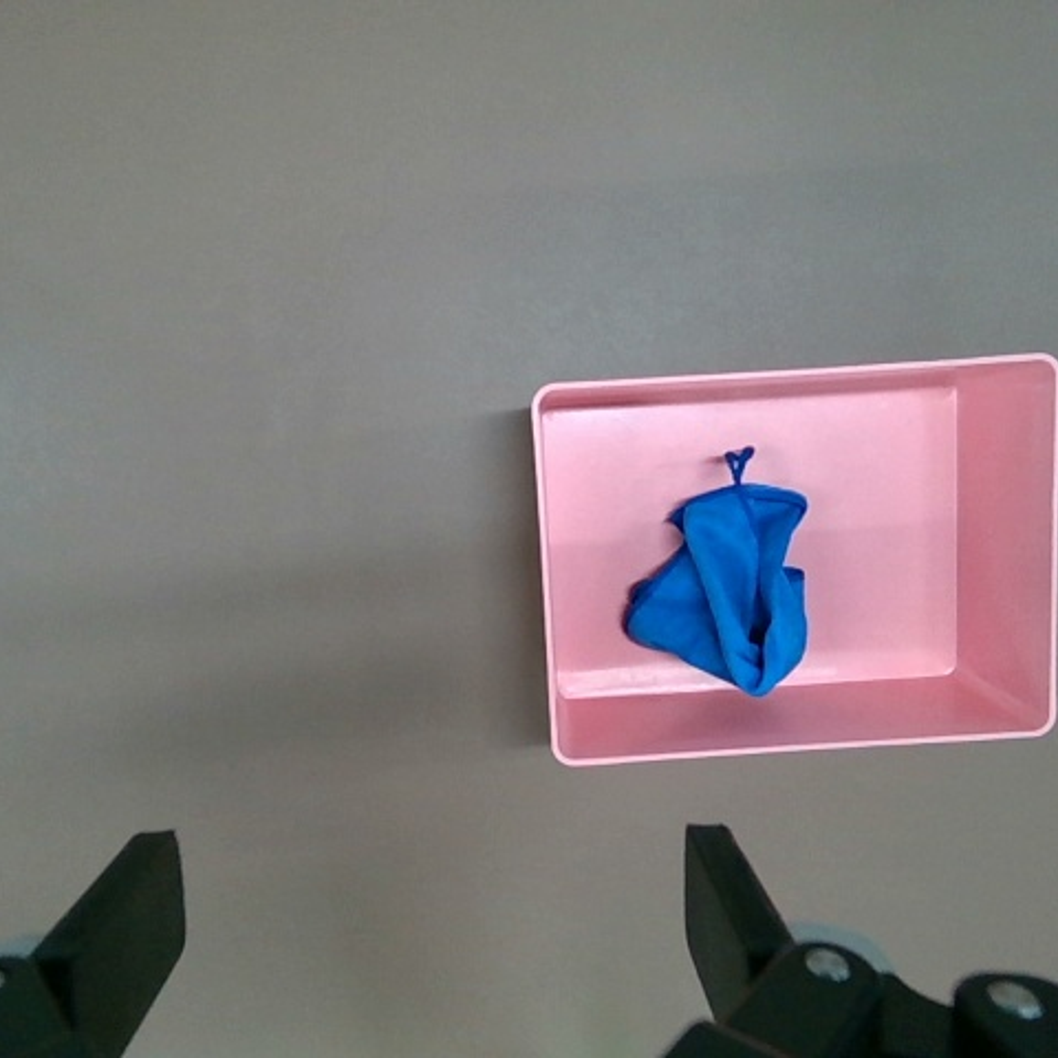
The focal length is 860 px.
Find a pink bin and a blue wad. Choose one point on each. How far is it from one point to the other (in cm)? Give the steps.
Pink bin: at (565, 552), depth ≈ 62.3 cm
Blue wad: at (728, 596), depth ≈ 56.9 cm
Gap across the image ≈ 10.8 cm
Depth gap = 62.3 − 56.9 = 5.4 cm
Total distance = √(gap across the image² + depth gap²) = √(10.8² + 5.4²) = 12.1 cm
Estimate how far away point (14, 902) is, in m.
0.667
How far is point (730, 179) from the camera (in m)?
0.588
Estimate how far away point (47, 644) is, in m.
0.639
